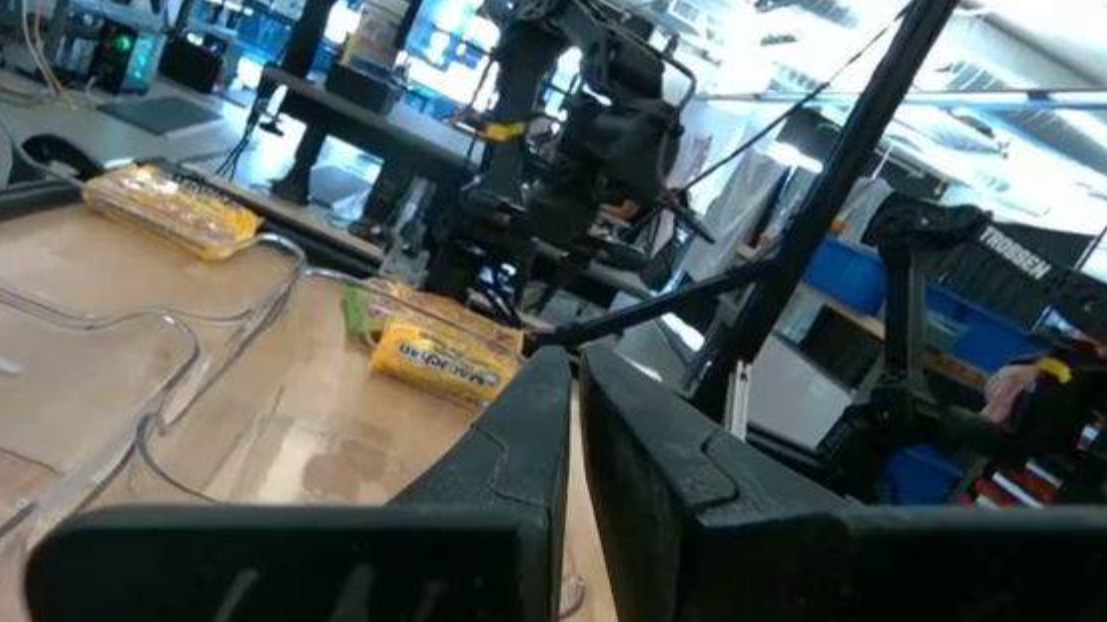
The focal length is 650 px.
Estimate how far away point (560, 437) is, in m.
0.072
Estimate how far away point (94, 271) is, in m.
0.491
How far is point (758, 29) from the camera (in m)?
4.769
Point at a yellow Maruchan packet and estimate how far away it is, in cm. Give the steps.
Location: (142, 195)
Edges: (98, 176), (248, 241)
Size in pixels = √((248 − 98)² + (241 − 176)²) = 163 px
Real size ≈ 15.7 cm
Depth = focal length × real size ÷ size in pixels = 650 × 15.7 ÷ 163 = 62.6 cm
